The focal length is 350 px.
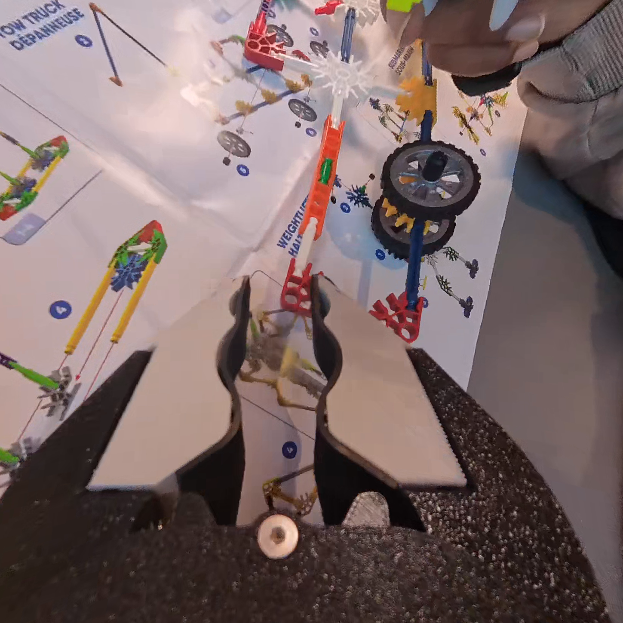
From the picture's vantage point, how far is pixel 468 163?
0.172 metres

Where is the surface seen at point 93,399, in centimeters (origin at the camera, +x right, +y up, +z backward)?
(-5.1, -2.0, -7.7)

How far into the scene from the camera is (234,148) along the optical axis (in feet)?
0.583

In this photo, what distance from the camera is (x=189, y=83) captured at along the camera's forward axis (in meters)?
0.175

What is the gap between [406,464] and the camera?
0.068 meters

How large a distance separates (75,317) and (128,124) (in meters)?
0.093

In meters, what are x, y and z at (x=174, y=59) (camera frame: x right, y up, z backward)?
(-0.071, 0.129, -0.175)

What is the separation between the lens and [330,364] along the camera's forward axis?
10.7 cm

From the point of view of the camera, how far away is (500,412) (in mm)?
216

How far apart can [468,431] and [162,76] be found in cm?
20.1

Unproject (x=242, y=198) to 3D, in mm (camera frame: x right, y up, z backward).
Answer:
(-36, 56, -172)

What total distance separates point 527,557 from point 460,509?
0.010 meters

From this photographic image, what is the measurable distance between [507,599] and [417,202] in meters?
0.148

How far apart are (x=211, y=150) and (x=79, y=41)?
7.2 cm

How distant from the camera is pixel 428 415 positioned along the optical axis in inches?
3.09

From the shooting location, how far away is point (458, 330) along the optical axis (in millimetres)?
220

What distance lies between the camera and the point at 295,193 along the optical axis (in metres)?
0.189
